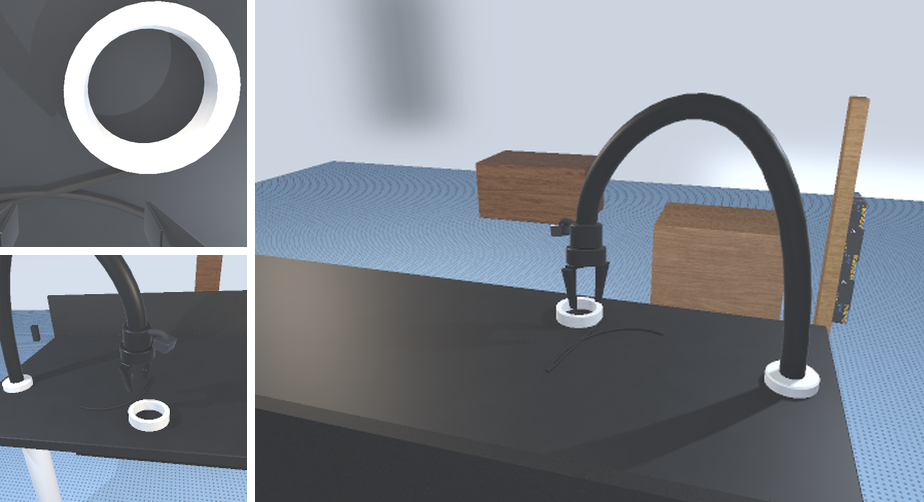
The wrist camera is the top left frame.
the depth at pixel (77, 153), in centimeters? It's roughly 19.4 centimetres from the lens.
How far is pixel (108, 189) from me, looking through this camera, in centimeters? It's roughly 20.2 centimetres from the lens.
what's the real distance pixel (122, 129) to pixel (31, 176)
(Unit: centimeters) I get 7.7 centimetres.
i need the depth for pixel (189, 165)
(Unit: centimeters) About 19.8 centimetres from the camera.
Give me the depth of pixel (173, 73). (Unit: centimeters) Its depth is about 18.1 centimetres.
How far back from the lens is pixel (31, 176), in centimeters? It's 19.8 centimetres away.
